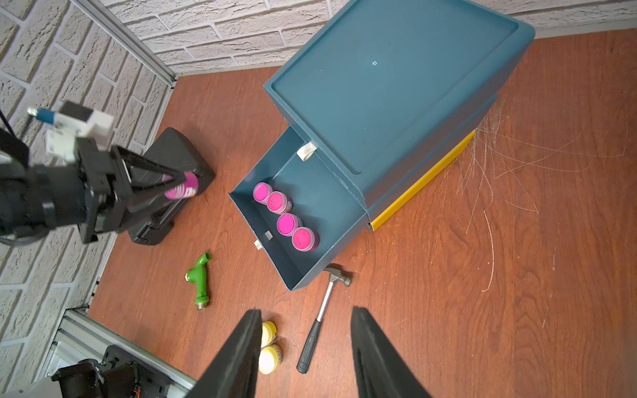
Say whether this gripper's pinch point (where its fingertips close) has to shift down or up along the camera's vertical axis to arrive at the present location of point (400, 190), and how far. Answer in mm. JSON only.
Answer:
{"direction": "up", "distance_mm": 56}

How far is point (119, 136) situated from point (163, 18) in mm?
344

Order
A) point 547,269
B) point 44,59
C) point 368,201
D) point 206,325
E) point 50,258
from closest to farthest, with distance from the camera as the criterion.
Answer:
point 368,201 < point 547,269 < point 206,325 < point 44,59 < point 50,258

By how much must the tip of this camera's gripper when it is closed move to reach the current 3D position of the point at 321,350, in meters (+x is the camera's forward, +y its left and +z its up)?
(0.279, -0.024, -0.192)

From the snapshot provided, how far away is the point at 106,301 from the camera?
1.865 feet

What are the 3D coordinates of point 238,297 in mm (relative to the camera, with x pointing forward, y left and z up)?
(450, 138, -192)

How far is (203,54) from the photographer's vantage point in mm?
676

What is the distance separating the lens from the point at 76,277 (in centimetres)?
61.6

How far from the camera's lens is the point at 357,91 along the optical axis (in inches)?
9.10

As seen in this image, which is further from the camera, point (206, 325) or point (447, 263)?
point (206, 325)

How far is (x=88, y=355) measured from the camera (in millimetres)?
540

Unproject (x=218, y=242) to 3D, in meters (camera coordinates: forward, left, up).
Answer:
(0.501, 0.199, -0.098)

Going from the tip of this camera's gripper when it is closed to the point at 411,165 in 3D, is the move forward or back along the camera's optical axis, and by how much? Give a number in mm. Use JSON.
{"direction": "forward", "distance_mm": 141}

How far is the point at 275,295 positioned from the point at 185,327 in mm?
219

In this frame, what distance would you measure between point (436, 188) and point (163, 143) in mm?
633

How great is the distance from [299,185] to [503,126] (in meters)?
0.356

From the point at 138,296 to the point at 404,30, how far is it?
2.326 ft

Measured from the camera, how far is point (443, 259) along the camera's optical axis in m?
0.351

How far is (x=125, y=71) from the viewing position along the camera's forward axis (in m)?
0.677

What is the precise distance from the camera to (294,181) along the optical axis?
0.410 metres

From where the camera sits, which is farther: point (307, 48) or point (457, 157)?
point (457, 157)

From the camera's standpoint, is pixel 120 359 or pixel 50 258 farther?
pixel 50 258

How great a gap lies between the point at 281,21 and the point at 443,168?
0.459 metres

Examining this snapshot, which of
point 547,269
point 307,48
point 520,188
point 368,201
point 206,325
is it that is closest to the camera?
point 368,201

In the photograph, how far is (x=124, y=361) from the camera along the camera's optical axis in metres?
0.486

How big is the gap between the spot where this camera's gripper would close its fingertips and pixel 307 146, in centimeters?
20.2

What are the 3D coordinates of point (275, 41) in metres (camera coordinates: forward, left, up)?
(0.565, 0.079, 0.363)
